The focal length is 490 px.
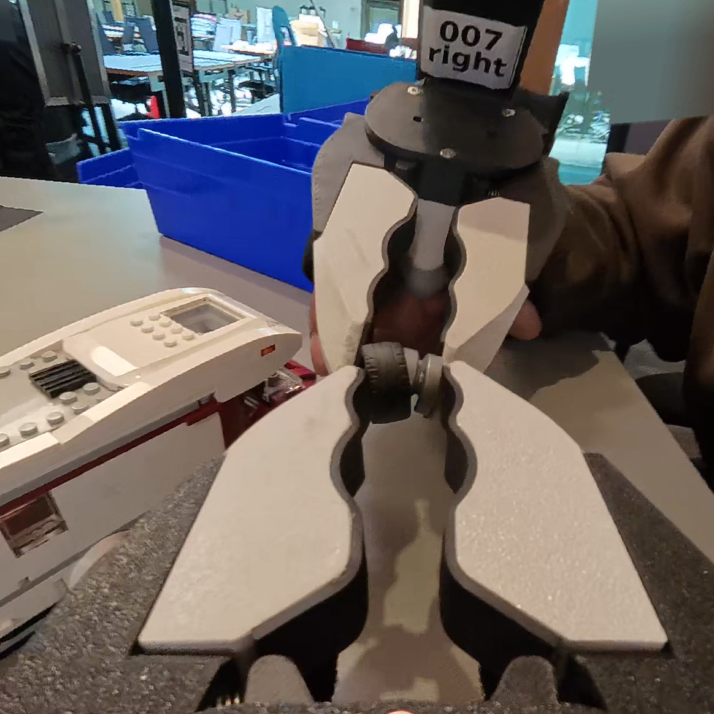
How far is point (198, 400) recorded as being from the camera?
206 mm

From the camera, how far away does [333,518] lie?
7.9 cm

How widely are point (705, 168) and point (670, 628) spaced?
1.139 feet

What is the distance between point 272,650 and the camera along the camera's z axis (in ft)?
0.204

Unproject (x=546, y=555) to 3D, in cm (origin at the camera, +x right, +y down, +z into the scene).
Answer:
(2.9, 3.0, 6.9)

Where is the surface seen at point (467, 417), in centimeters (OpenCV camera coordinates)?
(2.3, 1.3, 10.1)

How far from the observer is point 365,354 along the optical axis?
0.137m

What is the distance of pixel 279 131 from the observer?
0.648 meters

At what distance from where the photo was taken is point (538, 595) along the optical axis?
63mm

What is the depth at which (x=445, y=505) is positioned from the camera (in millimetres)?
240

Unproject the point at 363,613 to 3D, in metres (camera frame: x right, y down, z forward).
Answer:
(0.001, 0.041, 0.074)

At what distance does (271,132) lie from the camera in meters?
0.639

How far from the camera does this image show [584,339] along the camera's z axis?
1.278ft

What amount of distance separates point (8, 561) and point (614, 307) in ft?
1.260

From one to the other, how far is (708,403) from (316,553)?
1.152ft
